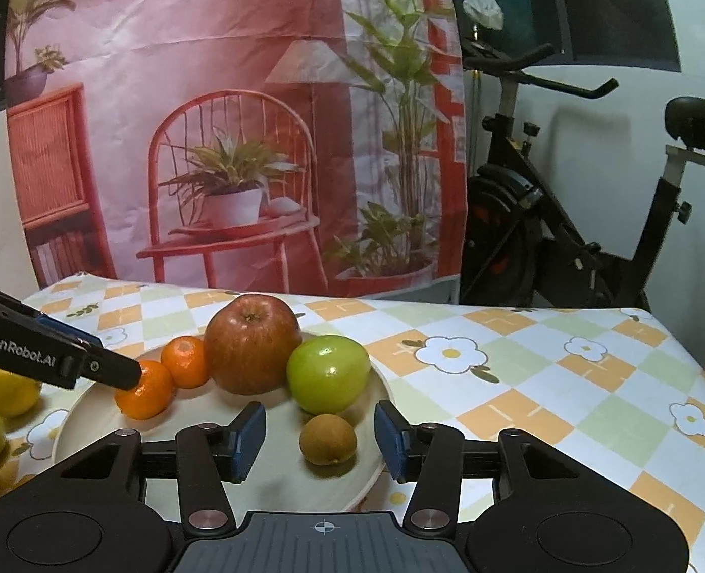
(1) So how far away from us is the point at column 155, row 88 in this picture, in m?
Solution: 0.678 m.
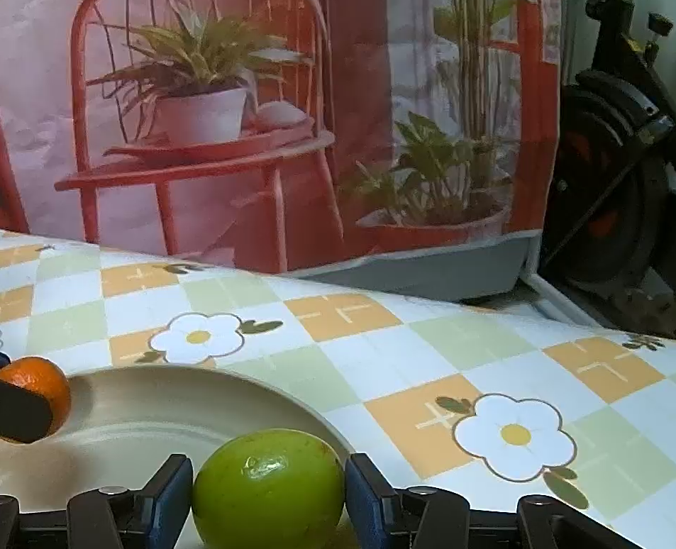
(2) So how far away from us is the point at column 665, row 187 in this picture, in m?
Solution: 0.912 m.
